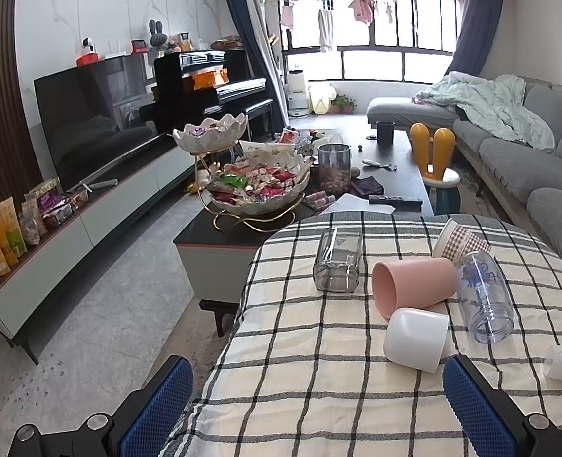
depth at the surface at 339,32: 3.85 meters
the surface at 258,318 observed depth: 0.41 meters
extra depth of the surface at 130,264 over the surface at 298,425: 1.26 meters
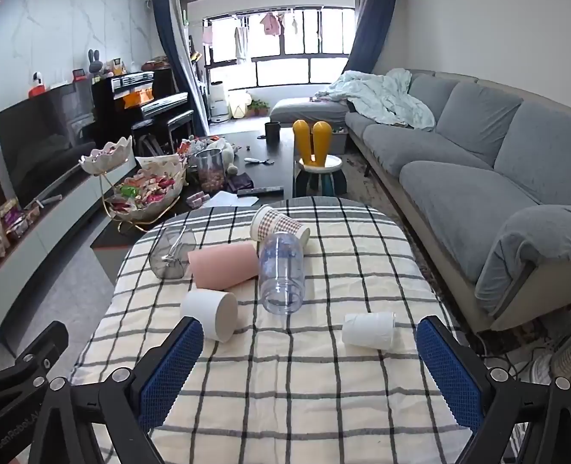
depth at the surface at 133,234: 0.75 meters
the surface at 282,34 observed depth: 3.46 meters
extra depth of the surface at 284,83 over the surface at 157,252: 3.78 meters
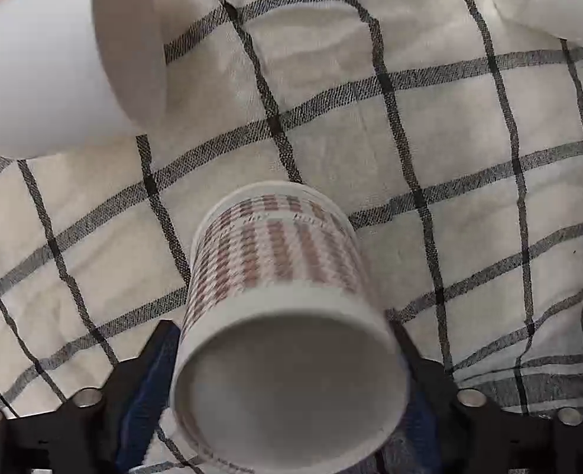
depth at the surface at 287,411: 0.07 meters
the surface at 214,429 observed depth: 0.07 meters
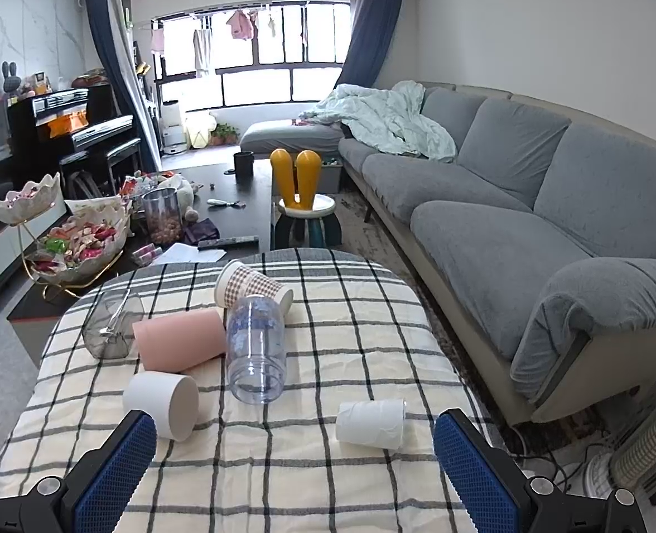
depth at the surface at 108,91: 2.62 meters
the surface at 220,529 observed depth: 0.22 meters
